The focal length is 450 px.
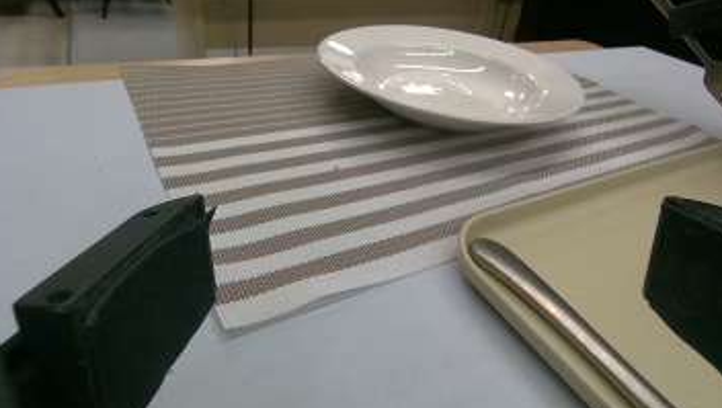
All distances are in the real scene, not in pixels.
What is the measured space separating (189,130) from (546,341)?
9.72 inches

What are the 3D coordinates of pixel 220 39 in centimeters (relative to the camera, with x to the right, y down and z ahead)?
(-45.2, -53.0, 145.8)

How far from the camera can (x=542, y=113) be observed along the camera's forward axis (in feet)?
1.022

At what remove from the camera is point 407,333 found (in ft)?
0.586

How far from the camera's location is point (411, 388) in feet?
0.523

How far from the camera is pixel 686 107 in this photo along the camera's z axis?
44.7 centimetres

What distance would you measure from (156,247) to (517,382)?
0.142 m

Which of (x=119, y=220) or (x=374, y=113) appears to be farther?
(x=374, y=113)

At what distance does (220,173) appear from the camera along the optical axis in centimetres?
25.9

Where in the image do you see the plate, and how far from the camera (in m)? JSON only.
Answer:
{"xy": [450, 74], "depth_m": 0.416}

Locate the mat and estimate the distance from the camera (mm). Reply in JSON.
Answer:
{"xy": [357, 193], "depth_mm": 256}

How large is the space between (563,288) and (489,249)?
1.53 inches

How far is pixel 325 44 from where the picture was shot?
366 mm

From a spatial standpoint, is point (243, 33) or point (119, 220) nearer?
point (119, 220)

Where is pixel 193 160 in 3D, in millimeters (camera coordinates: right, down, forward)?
(-98, -25, 267)

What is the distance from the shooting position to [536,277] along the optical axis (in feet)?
0.647

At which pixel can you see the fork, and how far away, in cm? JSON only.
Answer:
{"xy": [720, 76], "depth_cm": 34.7}

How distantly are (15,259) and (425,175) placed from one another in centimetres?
21.0

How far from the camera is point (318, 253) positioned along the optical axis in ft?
0.696

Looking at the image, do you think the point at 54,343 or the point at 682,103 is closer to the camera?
the point at 54,343
